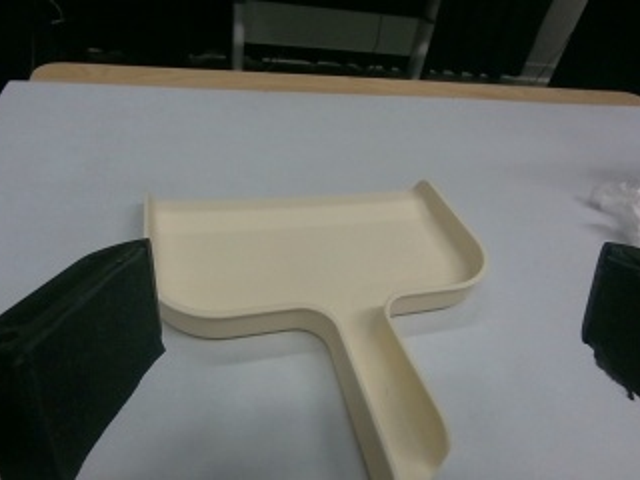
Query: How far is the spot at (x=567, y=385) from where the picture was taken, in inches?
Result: about 7.8 in
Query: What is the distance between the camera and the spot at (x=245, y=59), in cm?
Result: about 174.4 cm
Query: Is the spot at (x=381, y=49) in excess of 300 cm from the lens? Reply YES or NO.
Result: NO
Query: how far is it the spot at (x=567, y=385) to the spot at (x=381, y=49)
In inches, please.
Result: about 72.3 in
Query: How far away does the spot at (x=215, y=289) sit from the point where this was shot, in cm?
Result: about 21.2 cm
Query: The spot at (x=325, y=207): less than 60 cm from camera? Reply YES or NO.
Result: YES
